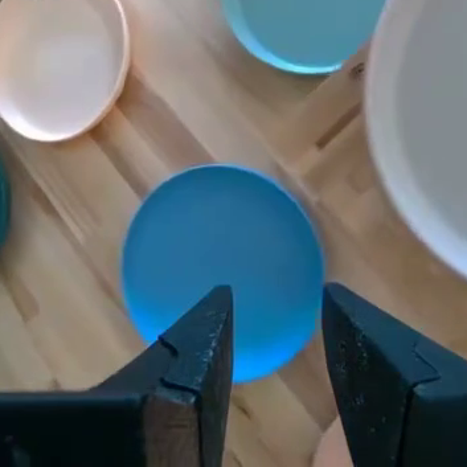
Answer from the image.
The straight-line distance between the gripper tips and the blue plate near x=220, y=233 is 30.2 centimetres.
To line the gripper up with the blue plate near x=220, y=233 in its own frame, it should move 2.9 centimetres to the left and 9.1 centimetres down.
